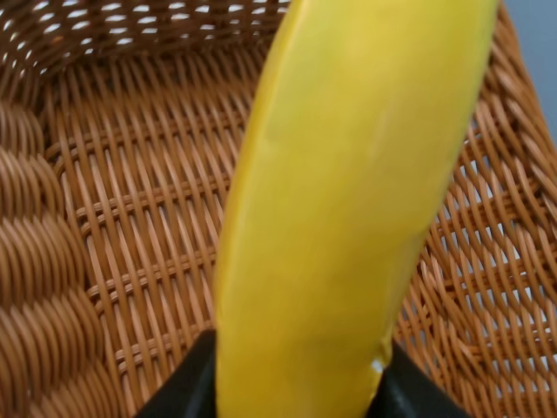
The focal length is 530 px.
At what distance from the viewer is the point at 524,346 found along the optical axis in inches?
9.24

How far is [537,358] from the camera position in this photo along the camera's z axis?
23.1 centimetres
